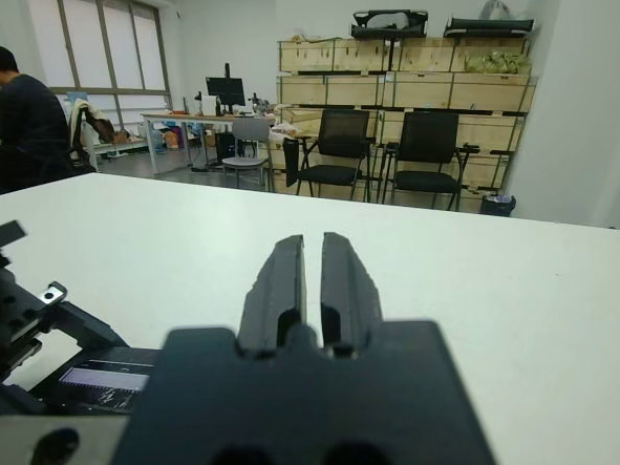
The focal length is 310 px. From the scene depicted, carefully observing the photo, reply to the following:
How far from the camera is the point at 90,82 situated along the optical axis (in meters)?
4.25

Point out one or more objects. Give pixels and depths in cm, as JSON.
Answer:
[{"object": "person", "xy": [16, 120], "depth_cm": 172.8}]

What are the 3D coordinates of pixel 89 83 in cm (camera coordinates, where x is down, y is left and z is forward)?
(-196.9, 291.6, 423.3)

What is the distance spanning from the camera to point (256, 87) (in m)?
4.52

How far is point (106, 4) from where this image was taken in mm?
4305

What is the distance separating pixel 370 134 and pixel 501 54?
1.20m

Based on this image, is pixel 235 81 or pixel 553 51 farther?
pixel 235 81

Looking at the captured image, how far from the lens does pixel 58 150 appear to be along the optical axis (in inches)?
75.01

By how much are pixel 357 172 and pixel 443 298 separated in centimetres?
237.8

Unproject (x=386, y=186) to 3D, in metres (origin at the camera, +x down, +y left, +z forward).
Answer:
(-0.416, -0.695, 2.856)

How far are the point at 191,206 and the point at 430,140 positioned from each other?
2404 mm

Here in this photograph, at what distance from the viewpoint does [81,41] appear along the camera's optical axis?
4.07 metres

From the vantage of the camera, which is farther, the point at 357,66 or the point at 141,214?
the point at 357,66

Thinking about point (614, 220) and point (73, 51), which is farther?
point (73, 51)

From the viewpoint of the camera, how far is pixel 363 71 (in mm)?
2976

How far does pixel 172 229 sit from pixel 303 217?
9.50 inches

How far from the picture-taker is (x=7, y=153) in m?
1.75

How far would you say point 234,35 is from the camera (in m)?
4.42
